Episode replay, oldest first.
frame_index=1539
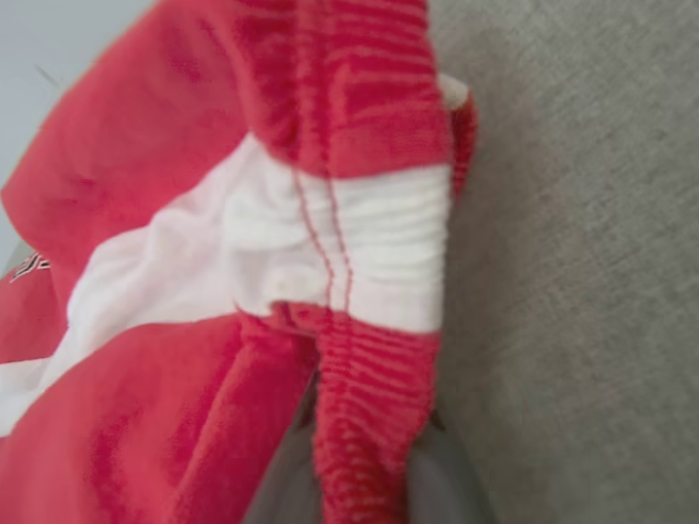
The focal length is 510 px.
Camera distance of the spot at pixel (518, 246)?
8.6 cm.
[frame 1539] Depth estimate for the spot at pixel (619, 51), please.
8.2 cm.
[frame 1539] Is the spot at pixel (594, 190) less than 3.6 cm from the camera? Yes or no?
No.
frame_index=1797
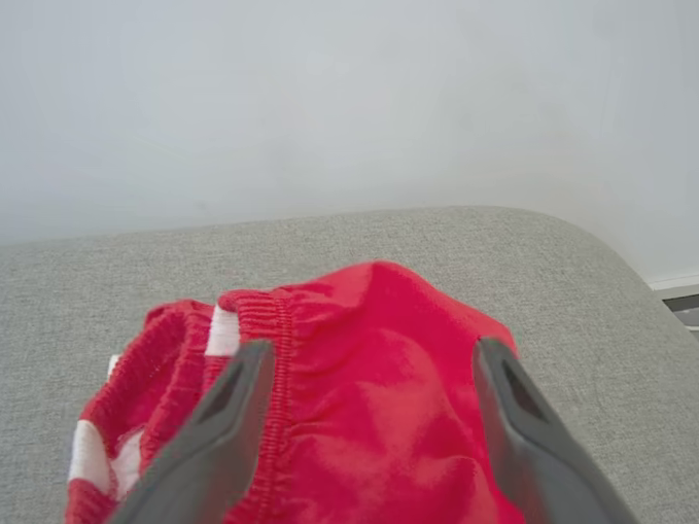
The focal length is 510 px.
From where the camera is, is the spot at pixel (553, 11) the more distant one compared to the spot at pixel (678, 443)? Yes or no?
Yes.
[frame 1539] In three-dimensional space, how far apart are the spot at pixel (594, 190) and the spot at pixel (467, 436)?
4.5 cm.
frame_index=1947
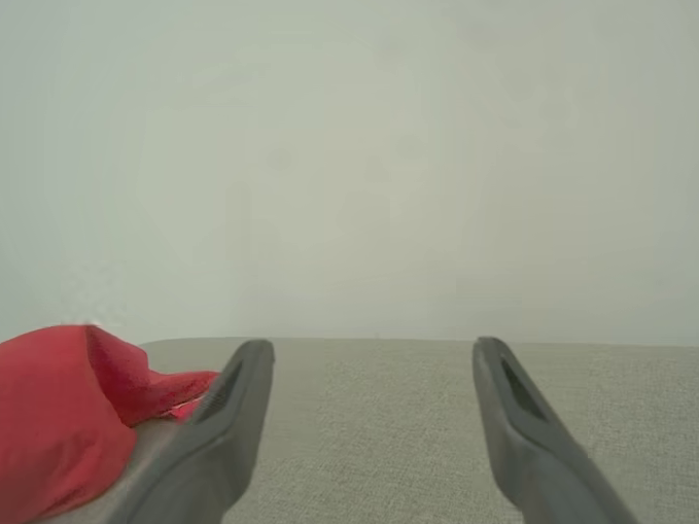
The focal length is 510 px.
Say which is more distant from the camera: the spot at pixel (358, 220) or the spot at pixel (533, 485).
The spot at pixel (358, 220).
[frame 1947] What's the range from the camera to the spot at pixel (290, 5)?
50.6 cm.
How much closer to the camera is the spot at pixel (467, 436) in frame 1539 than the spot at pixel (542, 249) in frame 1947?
37.2 cm.
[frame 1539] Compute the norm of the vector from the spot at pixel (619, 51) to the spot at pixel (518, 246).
3.6 cm.
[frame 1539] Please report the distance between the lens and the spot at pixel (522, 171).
8.9 cm.
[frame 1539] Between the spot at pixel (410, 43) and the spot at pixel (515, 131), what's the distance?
2.6 cm.
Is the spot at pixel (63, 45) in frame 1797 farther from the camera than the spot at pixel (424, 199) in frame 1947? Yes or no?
No.
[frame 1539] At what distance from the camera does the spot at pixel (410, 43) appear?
8.0 cm.
